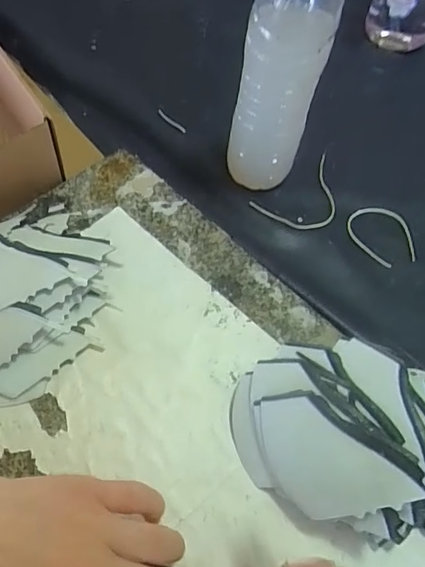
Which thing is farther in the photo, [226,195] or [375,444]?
[226,195]

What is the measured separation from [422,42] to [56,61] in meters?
0.454

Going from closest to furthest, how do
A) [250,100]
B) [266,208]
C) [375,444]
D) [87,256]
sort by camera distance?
[375,444] < [87,256] < [250,100] < [266,208]

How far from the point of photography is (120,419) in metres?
0.304

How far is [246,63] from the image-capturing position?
38.9 cm

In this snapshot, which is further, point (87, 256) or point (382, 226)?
point (382, 226)

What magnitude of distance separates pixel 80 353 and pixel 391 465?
20.9 cm

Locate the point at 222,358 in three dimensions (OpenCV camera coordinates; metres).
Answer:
(0.005, 0.056, 0.336)

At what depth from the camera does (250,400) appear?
0.303 m

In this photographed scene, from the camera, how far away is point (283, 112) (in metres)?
0.394

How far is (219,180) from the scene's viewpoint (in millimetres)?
459

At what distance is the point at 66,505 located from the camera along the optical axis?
0.221m

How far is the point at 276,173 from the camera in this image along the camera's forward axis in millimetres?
446

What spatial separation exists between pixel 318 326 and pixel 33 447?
0.743 ft

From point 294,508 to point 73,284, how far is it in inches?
8.28

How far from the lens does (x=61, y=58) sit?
1.910 feet

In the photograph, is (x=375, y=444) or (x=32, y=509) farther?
(x=375, y=444)

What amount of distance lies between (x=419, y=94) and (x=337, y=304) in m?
0.308

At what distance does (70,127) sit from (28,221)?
0.477ft

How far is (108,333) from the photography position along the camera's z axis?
336mm

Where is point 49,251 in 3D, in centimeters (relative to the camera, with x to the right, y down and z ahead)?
(-12.8, -2.4, 34.0)

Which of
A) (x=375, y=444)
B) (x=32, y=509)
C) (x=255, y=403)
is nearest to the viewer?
(x=32, y=509)

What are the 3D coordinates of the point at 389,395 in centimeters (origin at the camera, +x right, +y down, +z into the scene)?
(10.6, 7.0, 29.0)
